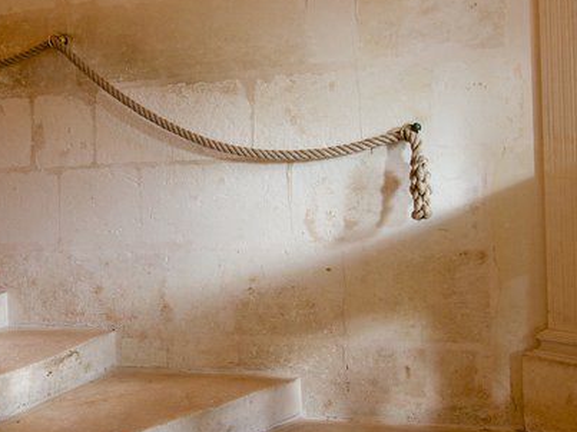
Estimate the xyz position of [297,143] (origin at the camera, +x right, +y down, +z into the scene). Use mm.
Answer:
(21, -254, 2495)

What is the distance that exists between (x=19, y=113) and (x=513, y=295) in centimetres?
194

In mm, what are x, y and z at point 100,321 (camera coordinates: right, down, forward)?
(-727, 405, 2646)

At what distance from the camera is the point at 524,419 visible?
2.34 meters

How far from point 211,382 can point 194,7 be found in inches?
53.4

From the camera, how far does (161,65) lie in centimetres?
260

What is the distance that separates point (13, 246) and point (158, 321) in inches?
26.5

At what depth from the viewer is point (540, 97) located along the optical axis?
2314 millimetres

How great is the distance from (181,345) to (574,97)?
1.55m

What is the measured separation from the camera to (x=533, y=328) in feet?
7.75

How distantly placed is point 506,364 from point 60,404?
144cm

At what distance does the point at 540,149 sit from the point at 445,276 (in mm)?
501

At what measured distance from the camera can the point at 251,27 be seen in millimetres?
2526

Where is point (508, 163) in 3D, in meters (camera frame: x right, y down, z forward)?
(0.70, -0.17, 2.36)

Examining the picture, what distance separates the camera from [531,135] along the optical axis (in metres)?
2.34

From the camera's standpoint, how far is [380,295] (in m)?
2.46

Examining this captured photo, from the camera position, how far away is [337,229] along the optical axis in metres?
2.49

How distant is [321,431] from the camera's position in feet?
7.77
